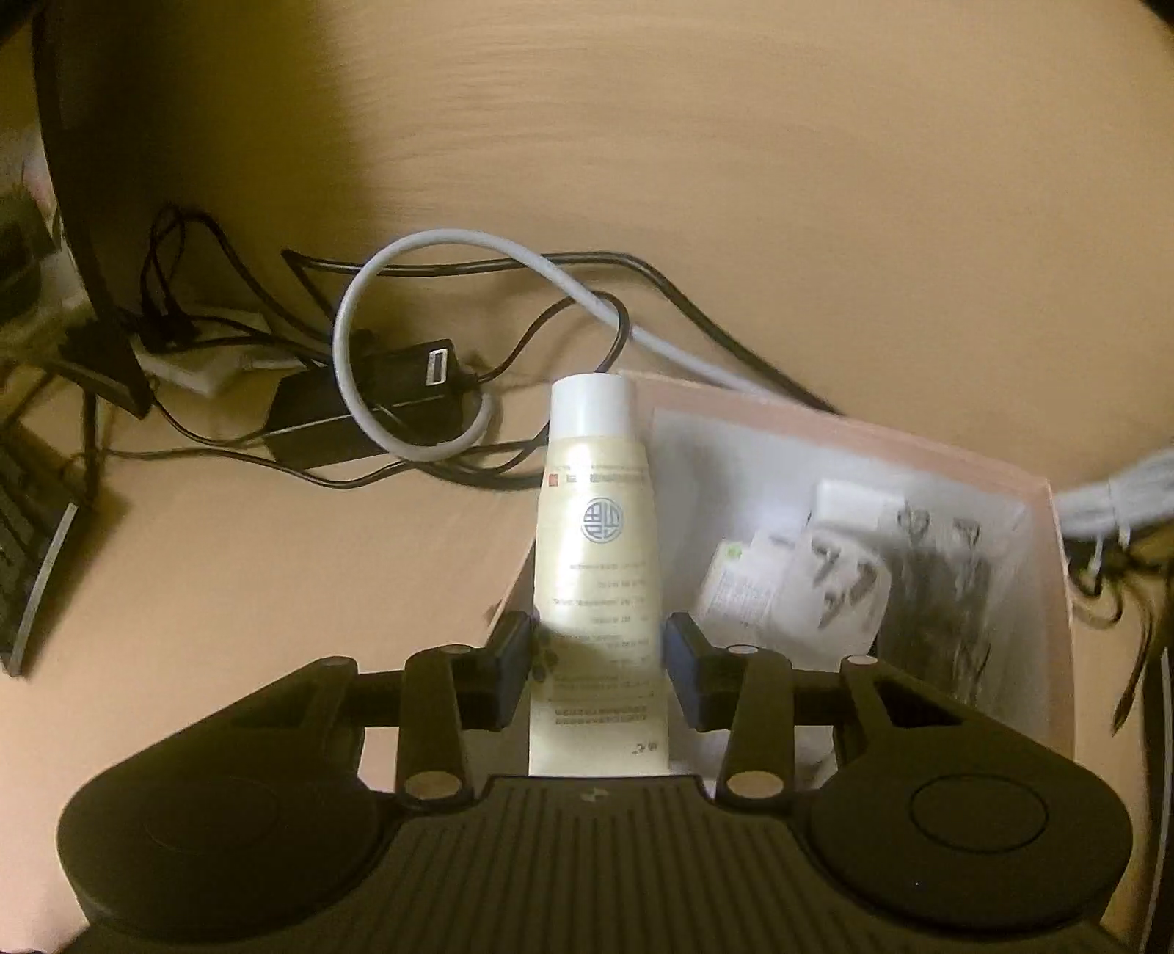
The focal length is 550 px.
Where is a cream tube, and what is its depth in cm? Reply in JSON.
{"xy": [598, 558], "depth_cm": 13.3}
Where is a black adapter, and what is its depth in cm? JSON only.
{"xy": [313, 414], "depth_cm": 27.3}
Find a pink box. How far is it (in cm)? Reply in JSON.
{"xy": [1056, 587], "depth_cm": 15.3}
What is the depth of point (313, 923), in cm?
3.3
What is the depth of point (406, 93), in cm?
19.2
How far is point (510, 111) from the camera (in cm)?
19.0
